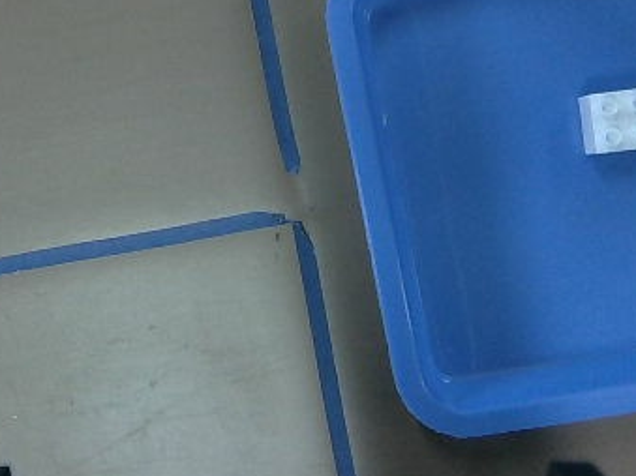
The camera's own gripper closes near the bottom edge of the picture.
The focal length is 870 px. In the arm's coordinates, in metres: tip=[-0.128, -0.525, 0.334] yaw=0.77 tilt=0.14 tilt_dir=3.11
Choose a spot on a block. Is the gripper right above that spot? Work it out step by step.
Block: at (618, 117)
Going straight down, the gripper lands at: (298, 259)
Error right in the picture ≈ 0.171 m
Error up in the picture ≈ 0.078 m
Picture right, in the arm's axes = (cos(yaw), sin(yaw)) = (cos(0.77), sin(0.77)) = (0.718, 0.696)
Picture up, in the arm's axes = (-sin(yaw), cos(yaw)) = (-0.696, 0.718)
Move = error right × picture right + error up × picture up = 0.171 × (0.718, 0.696) + 0.078 × (-0.696, 0.718) = (0.068, 0.175) m
Goal = tip + move = (-0.128, -0.525) + (0.068, 0.175) = (-0.060, -0.350) m
Length of the move = √(0.068² + 0.175²) = 0.188 m
Lined up (within 0.02 m)? 0.188 ≥ 0.02, so no
